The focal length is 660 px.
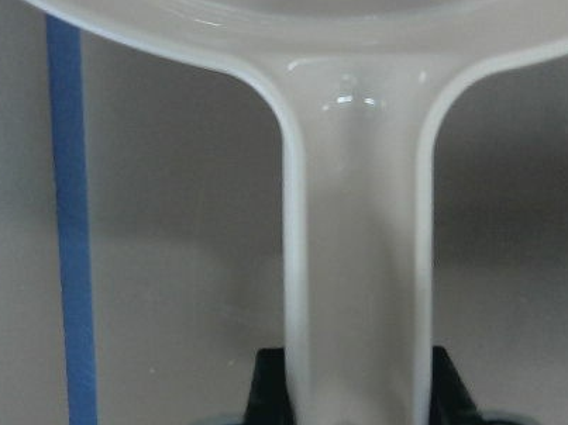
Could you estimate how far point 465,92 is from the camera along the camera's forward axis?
20.6 cm

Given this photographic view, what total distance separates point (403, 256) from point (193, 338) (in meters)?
0.10

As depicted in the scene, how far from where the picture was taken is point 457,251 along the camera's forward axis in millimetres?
219

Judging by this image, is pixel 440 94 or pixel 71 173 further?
pixel 71 173

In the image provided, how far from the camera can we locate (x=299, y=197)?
5.78 inches

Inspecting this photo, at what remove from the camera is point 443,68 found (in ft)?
0.47

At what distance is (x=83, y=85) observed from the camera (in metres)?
0.20

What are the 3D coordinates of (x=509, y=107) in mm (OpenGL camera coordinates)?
(71, 33, -207)

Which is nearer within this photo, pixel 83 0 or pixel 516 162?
pixel 83 0

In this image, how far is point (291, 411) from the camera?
13.7 cm

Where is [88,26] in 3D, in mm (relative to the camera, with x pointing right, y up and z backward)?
(-41, 40, -141)

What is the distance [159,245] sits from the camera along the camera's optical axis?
21.9 cm

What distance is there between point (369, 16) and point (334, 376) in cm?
10.3

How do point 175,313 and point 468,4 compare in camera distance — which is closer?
point 468,4

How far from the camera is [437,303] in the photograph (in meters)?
0.23

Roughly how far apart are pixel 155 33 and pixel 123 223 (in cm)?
8.4

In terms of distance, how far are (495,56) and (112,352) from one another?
159 millimetres

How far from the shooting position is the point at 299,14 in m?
0.19

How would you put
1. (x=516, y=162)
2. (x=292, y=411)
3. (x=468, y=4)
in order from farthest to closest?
(x=516, y=162)
(x=468, y=4)
(x=292, y=411)

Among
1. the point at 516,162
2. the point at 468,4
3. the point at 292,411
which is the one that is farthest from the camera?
the point at 516,162

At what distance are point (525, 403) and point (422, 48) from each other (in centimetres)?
14.1

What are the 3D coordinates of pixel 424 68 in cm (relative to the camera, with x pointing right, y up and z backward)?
(3.1, 3.2, -14.5)
